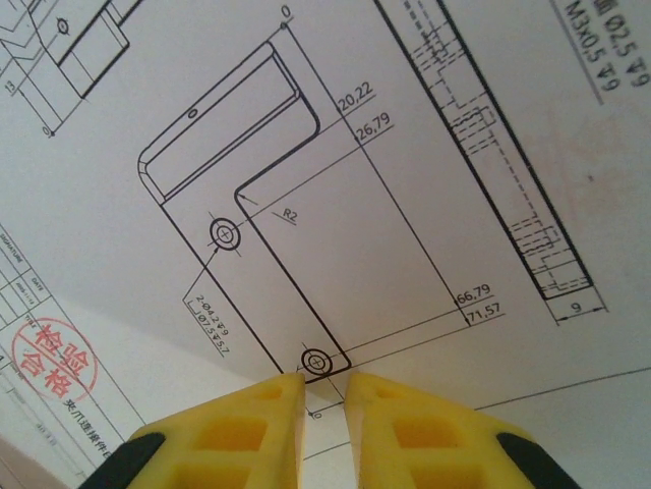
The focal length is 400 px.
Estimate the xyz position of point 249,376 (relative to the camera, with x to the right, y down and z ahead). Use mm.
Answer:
(-20, 33, 97)

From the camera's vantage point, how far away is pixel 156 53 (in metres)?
0.075

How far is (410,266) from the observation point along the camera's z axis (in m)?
0.076

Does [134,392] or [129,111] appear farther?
[134,392]

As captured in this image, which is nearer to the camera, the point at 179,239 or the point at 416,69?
the point at 416,69

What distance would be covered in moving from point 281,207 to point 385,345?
3.6cm

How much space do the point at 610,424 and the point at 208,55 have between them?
0.337 feet

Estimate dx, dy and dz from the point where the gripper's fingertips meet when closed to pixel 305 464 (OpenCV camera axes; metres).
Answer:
(-0.007, 0.022, 0.008)

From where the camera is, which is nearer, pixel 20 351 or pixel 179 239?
pixel 179 239

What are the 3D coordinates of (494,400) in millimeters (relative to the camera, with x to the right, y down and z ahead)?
(34, 33, 81)

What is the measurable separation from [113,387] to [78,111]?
76 millimetres

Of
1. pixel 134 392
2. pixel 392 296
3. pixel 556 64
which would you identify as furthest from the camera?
pixel 134 392

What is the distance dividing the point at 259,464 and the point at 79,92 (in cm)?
8.1

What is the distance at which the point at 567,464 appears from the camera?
81 millimetres

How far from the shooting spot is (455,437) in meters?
0.067

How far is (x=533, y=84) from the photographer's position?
6.0 cm

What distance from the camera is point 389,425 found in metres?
0.067

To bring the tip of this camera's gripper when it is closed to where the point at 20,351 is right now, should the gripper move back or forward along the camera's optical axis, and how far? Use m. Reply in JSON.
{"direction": "forward", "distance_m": 0.026}

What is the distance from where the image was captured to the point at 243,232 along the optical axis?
8.3 centimetres

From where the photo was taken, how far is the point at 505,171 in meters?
0.065

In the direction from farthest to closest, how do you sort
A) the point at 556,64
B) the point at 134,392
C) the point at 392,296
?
the point at 134,392
the point at 392,296
the point at 556,64

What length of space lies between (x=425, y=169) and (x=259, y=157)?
0.031 metres

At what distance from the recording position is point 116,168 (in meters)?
0.087

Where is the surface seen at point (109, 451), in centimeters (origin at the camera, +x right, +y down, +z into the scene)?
(-6.9, 6.6, 12.4)

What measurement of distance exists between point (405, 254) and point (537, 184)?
2.5 cm

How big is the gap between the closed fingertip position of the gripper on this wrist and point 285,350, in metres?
0.015

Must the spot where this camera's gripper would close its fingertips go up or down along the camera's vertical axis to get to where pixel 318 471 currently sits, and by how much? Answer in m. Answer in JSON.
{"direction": "down", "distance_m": 0.024}
